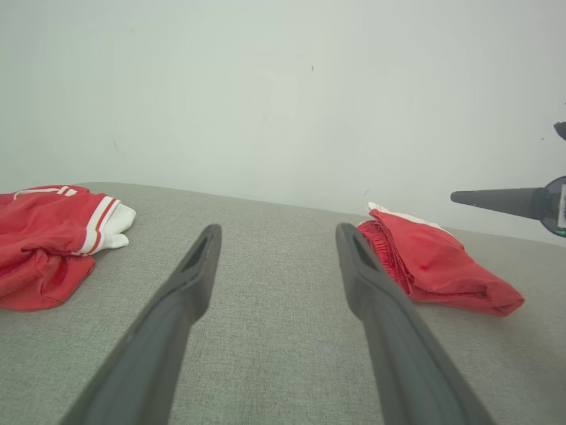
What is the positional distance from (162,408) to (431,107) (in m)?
0.743

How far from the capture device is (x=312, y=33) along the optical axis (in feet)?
1.931

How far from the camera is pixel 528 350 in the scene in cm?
28.3

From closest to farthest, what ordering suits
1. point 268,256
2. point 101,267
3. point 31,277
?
point 31,277, point 101,267, point 268,256

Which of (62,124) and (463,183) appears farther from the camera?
(463,183)

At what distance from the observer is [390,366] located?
0.062m

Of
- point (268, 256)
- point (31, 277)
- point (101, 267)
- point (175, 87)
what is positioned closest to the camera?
point (31, 277)

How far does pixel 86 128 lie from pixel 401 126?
0.713m

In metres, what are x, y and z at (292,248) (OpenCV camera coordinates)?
(0.013, 0.047, 0.373)

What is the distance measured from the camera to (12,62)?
57.5cm

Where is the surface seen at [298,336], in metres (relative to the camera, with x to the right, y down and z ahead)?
(0.014, 0.111, 0.252)

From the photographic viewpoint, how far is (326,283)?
1.049 ft

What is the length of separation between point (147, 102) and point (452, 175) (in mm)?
731

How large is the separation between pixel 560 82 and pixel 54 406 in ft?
3.277

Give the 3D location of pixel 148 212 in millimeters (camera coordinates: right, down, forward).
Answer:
(-196, 0, 412)

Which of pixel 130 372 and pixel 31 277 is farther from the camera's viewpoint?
pixel 31 277

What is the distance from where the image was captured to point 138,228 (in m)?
0.367

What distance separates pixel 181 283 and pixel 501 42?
0.813 m

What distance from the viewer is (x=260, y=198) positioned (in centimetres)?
71.0

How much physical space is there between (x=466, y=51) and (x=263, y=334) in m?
0.705

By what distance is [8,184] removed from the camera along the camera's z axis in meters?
0.668

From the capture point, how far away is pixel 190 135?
64.8 centimetres

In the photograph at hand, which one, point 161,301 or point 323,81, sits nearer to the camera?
point 161,301
